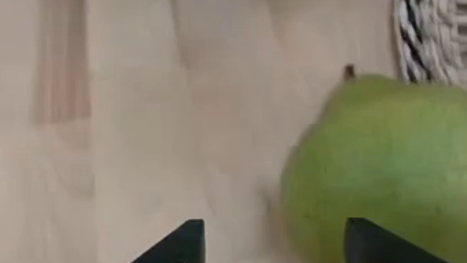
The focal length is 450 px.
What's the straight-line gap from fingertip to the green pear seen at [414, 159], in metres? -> ~0.043m
